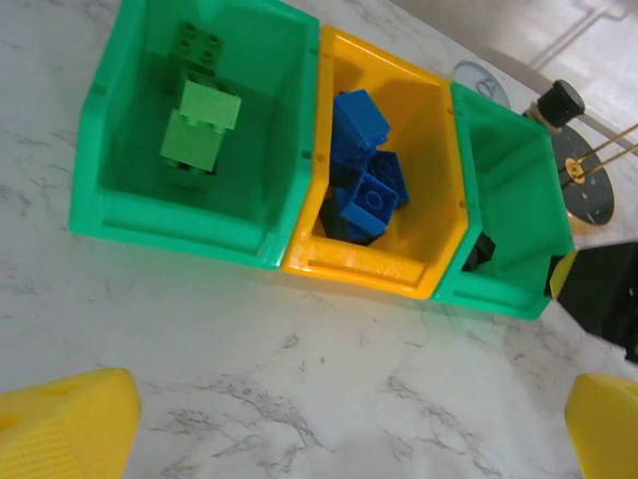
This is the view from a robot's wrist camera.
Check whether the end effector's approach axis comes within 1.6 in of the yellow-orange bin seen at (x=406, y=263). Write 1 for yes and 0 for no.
0

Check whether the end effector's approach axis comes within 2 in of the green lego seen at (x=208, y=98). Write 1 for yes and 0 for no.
0

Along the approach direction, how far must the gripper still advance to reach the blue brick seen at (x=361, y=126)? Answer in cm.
Something like 24.9 cm.

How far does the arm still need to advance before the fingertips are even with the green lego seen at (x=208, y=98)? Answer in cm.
About 19.0 cm.

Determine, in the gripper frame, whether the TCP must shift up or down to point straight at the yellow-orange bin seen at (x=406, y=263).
The gripper should go down.

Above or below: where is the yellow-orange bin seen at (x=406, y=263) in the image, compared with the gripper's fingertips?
The yellow-orange bin seen at (x=406, y=263) appears above the gripper's fingertips in the image.

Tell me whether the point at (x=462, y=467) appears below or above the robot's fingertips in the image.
The point at (x=462, y=467) appears below the robot's fingertips in the image.

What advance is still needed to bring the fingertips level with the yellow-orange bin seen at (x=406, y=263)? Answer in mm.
Estimated 202 mm.

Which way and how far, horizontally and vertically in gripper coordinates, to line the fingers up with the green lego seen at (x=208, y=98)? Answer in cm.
Go 8.5 cm to the left and 3.3 cm up.

